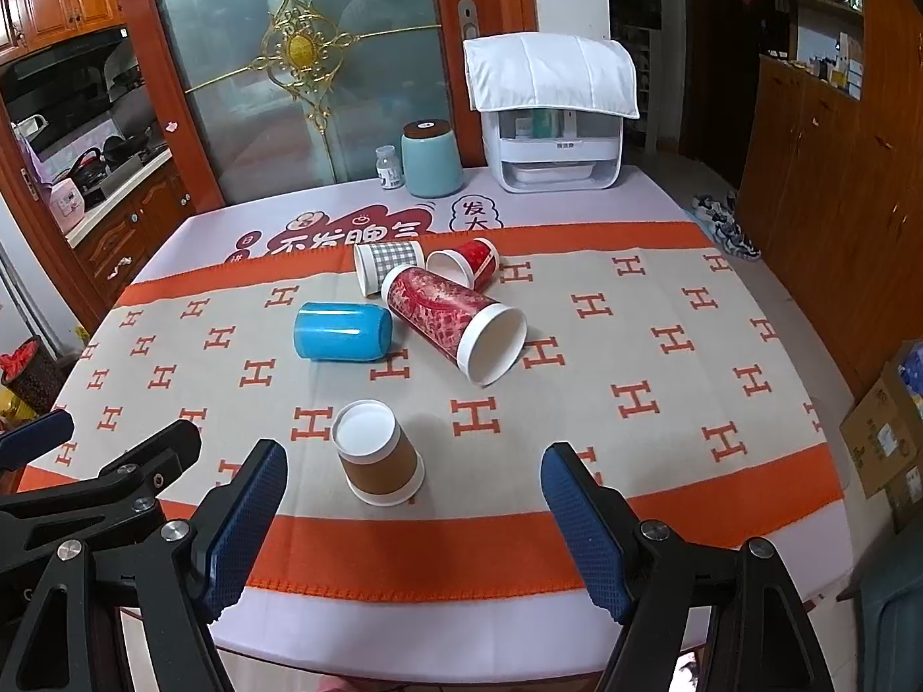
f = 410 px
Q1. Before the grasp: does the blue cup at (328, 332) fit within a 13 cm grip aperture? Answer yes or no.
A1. yes

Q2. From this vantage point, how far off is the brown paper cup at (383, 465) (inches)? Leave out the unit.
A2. 13.1

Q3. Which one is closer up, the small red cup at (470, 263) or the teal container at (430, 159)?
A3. small red cup

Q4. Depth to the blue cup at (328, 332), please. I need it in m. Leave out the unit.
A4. 0.475

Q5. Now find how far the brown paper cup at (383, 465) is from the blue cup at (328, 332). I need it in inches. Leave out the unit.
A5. 7.9

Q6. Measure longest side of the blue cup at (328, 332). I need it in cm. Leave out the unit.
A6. 11.9

